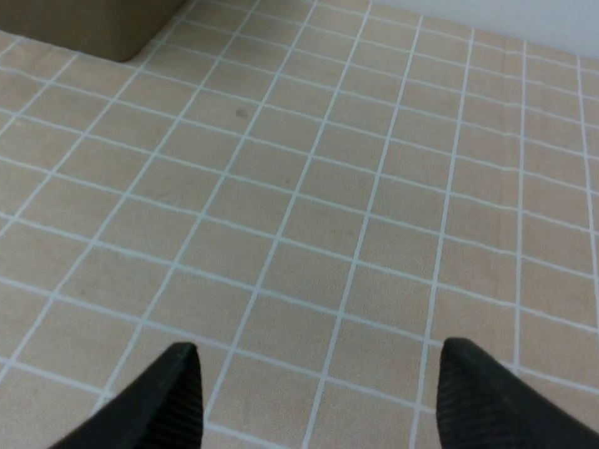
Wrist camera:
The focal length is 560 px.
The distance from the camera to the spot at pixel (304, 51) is 47cm.
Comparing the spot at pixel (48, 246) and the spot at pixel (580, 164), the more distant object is the spot at pixel (580, 164).
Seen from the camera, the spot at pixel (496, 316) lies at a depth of 32cm.
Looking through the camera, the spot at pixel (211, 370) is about 28cm away.
